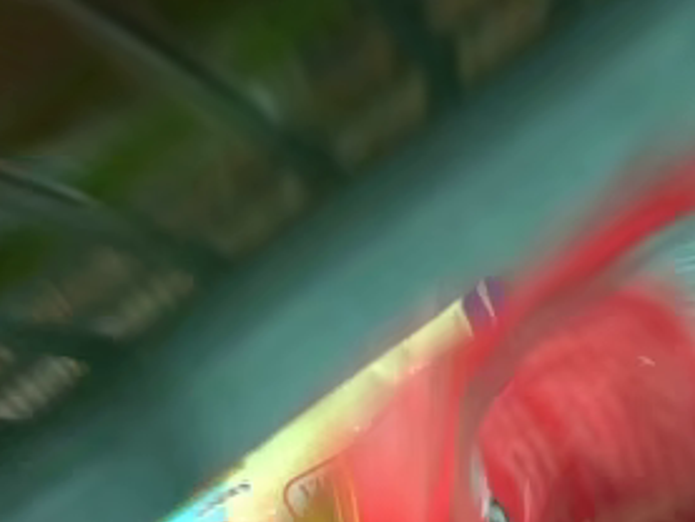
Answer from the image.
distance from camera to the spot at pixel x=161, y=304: 215 millimeters.
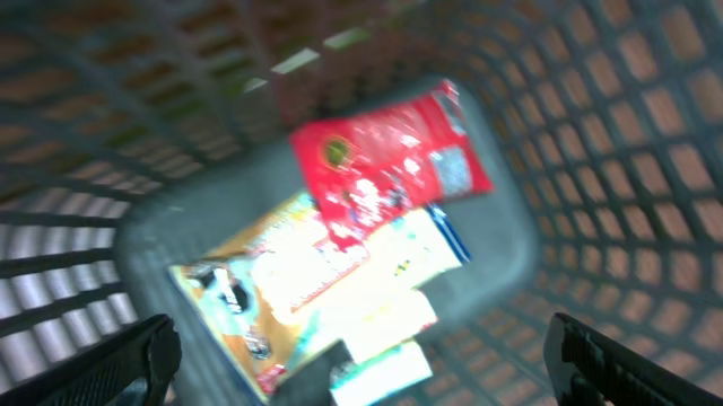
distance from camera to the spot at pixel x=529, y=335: 281 millimeters.
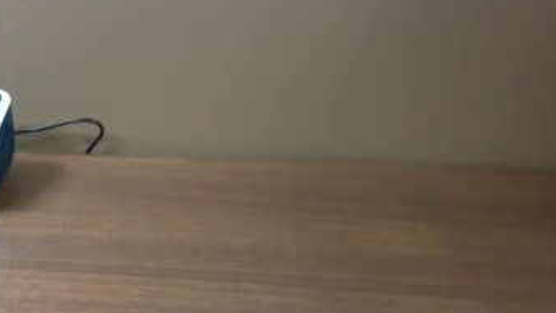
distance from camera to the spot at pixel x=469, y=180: 651 millimeters.
